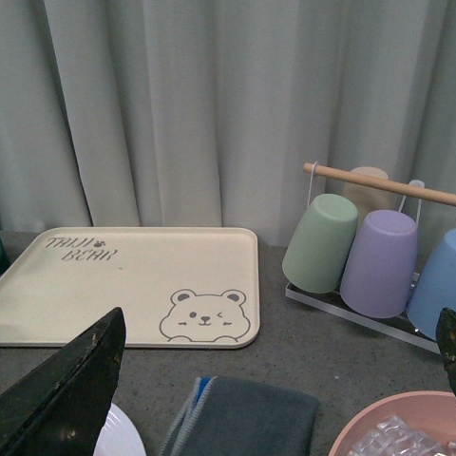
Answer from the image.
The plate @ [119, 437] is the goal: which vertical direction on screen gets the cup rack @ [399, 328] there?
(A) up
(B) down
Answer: B
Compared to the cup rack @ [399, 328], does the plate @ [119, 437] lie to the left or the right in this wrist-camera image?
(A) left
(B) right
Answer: A
